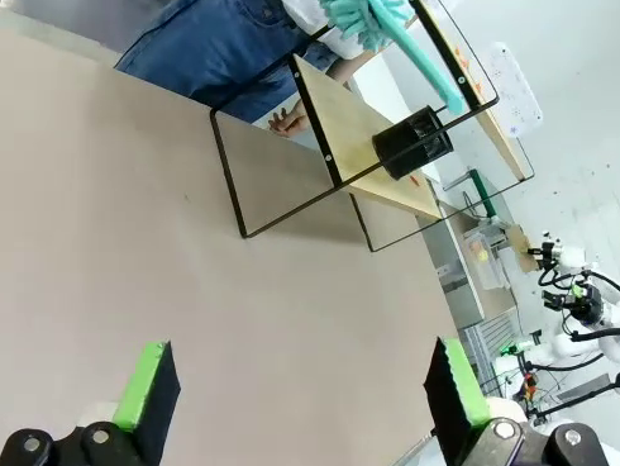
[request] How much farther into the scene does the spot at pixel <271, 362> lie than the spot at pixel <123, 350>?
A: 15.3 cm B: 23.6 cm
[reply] A
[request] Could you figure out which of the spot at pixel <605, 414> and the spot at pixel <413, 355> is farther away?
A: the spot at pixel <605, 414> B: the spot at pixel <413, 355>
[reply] A
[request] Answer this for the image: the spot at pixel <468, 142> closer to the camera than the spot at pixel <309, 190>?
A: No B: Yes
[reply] A
